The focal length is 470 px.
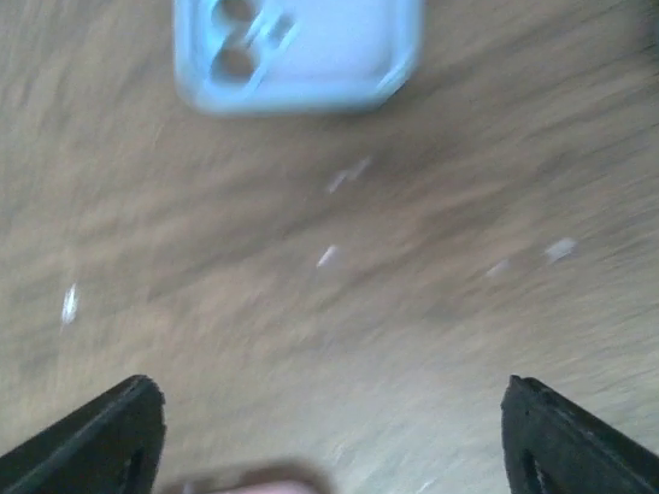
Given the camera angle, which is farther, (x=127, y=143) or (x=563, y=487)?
(x=127, y=143)

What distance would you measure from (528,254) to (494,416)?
0.165 ft

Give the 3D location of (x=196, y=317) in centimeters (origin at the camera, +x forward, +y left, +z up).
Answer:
(16.8, 4.7, -2.5)

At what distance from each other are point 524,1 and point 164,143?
0.126 metres

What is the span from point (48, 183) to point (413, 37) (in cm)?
14.7

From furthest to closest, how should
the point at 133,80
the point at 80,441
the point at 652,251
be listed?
1. the point at 133,80
2. the point at 652,251
3. the point at 80,441

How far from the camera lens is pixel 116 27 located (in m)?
0.170

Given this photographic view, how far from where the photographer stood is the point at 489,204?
140mm

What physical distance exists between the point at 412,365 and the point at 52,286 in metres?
0.142

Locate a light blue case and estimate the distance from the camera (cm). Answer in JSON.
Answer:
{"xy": [298, 27], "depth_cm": 14.7}

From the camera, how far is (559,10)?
13.2 cm

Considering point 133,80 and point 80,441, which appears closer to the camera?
point 80,441

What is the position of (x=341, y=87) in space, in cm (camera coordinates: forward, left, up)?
(14.4, -0.4, 4.9)

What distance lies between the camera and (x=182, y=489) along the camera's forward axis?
175 millimetres

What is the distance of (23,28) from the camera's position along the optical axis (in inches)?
7.13

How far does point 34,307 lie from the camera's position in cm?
18.8

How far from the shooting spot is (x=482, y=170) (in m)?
0.140

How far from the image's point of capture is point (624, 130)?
0.130 metres
